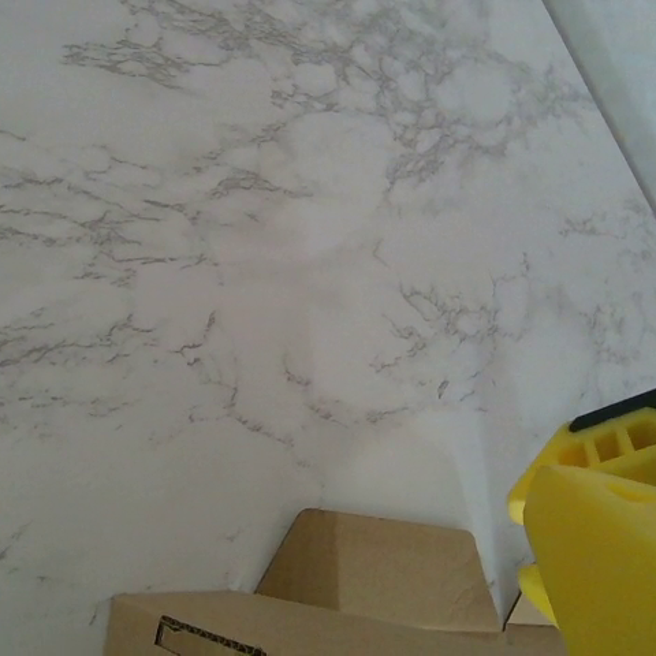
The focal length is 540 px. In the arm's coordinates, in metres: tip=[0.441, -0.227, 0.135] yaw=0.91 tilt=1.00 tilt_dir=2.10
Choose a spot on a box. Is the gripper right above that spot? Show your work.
Box: pixel (383, 574)
Where the gripper would land: (86, 512)
Offset right in the image ~ 0.137 m
Offset up in the image ~ -0.023 m
Image right, in the arm's axes = (cos(yaw), sin(yaw)) = (cos(0.91), sin(0.91)) = (0.614, 0.790)
Image up, in the arm's axes = (-sin(yaw), cos(yaw)) = (-0.790, 0.614)
Move = offset right * image right + offset up * image up = 0.137 * (0.614, 0.790) + (-0.023) * (-0.790, 0.614) = (0.102, 0.094) m
New position = tip + move = (0.441, -0.227) + (0.102, 0.094) = (0.543, -0.133) m
Distance to move = sqrt(0.102**2 + 0.094**2) = 0.139 m
Lined up (within 0.02 m)? 0.139 >= 0.02, so no
